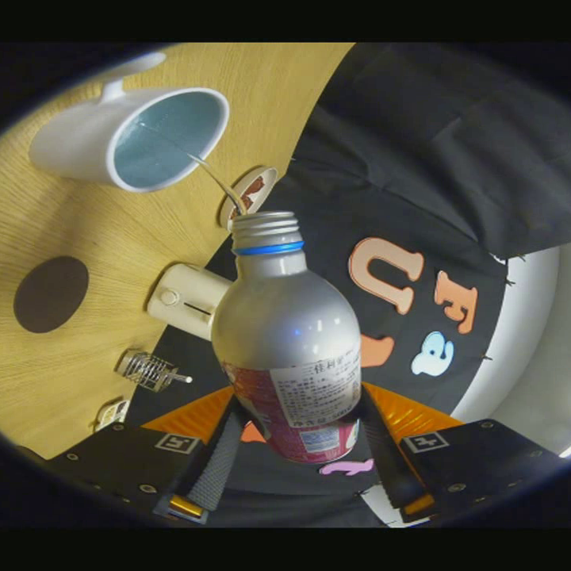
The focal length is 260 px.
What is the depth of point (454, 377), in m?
0.910
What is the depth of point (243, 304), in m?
0.100
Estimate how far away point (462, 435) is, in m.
0.068
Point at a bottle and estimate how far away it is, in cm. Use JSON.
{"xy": [283, 326], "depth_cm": 9.4}
